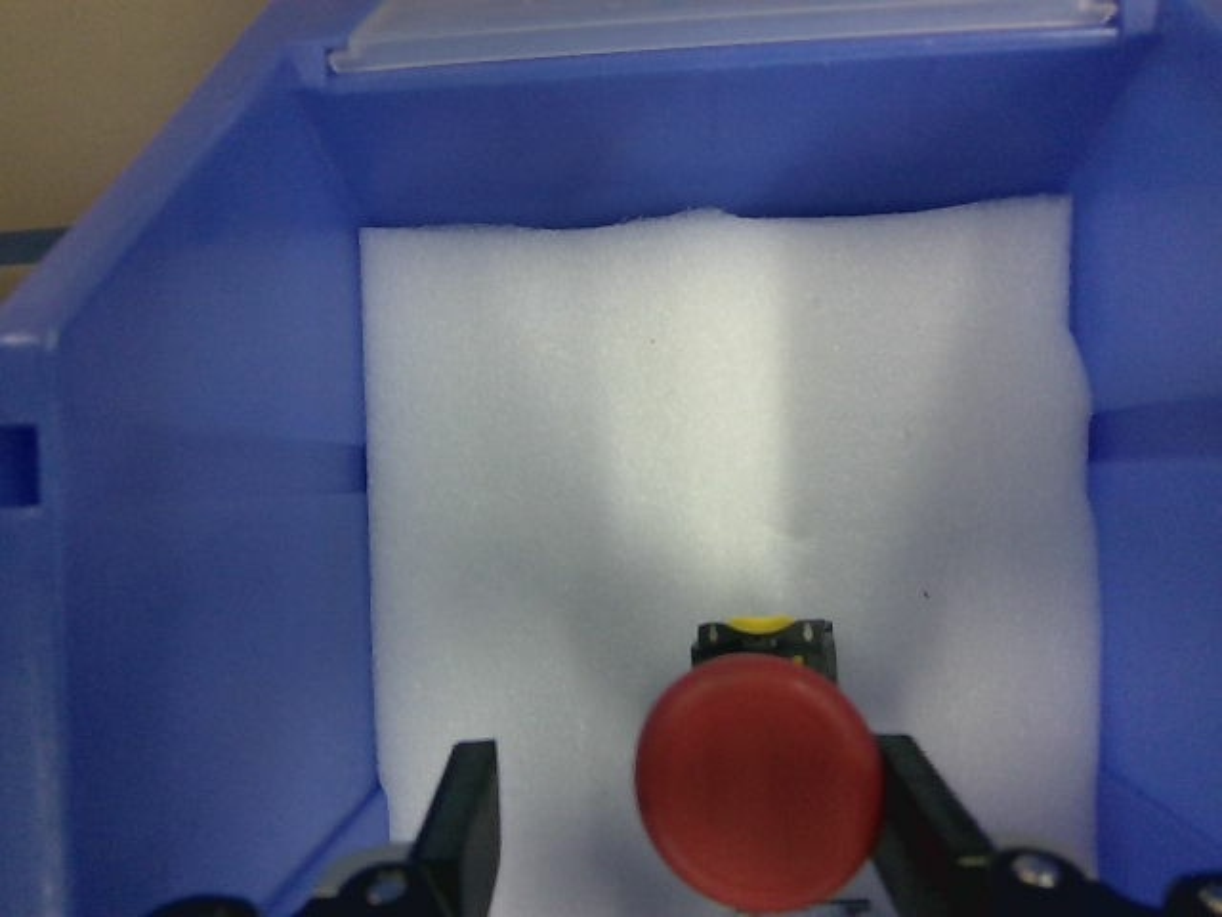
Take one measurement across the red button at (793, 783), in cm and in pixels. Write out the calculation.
Actual size ≈ 4.0 cm
Opposite edges: (636, 783), (881, 783)
Size in pixels = 881 - 636 = 245 px
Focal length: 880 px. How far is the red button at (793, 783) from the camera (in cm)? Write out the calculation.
Depth = focal length * actual size / size in pixels = 880 * 4.0 / 245 = 14.4 cm
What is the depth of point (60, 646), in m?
0.11
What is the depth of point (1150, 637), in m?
0.19
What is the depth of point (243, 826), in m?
0.15
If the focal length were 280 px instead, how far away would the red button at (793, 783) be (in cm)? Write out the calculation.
Depth = focal length * actual size / size in pixels = 280 * 4.0 / 245 = 4.6 cm
